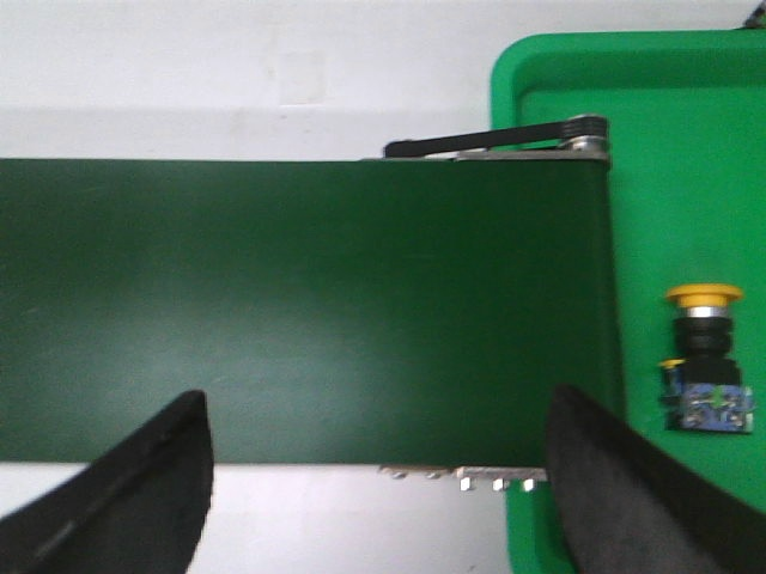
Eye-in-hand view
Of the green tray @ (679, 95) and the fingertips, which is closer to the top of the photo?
the green tray @ (679, 95)
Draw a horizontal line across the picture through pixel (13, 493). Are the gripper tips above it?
yes
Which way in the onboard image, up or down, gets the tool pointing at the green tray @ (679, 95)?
up
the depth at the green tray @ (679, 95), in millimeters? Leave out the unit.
391
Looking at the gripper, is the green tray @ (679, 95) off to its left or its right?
right
